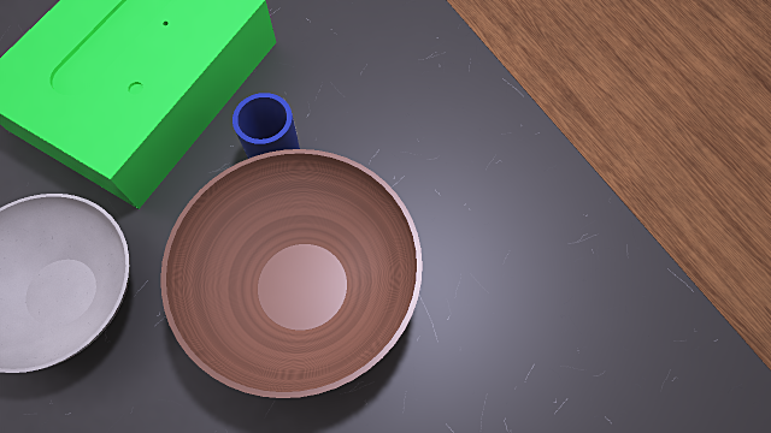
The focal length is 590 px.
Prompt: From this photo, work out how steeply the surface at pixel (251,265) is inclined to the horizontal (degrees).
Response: Roughly 33 deg.

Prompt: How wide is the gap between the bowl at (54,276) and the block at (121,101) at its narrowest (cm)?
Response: Roughly 2.0 centimeters.

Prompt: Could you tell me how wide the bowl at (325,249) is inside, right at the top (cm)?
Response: Roughly 17.9 centimeters.

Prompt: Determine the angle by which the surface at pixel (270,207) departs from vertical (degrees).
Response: Roughly 49 deg.

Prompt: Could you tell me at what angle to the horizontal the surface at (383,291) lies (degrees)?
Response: Roughly 42 deg.

